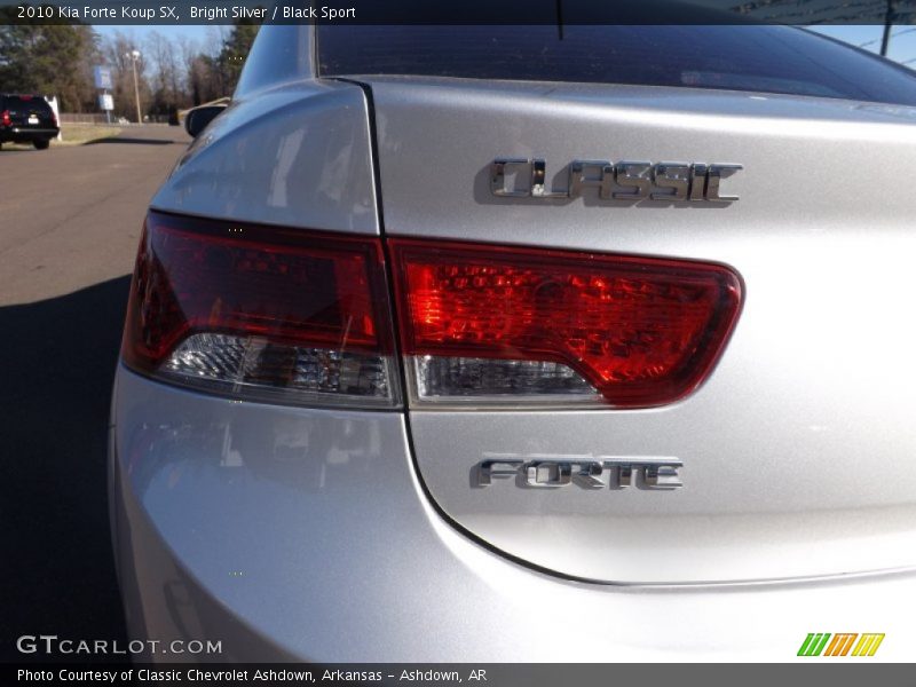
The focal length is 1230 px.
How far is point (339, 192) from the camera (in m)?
0.78
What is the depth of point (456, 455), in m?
0.78
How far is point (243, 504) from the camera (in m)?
0.79
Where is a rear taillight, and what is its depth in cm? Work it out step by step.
Pixel: (443, 318)
Opposite edges: (132, 305), (727, 337)
Apparent size = sqrt((727 - 132)**2 + (337 - 305)**2) = 596 px
Real size ~ 38.1 cm
Distance = focal length * real size / apparent size = 1230 * 38.1 / 596 = 78.6 cm
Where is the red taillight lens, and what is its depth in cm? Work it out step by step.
Pixel: (559, 322)
Opposite edges: (401, 315), (731, 329)
Apparent size = sqrt((731 - 401)**2 + (329 - 315)**2) = 330 px
Real size ~ 21.0 cm
Distance = focal length * real size / apparent size = 1230 * 21.0 / 330 = 78.3 cm
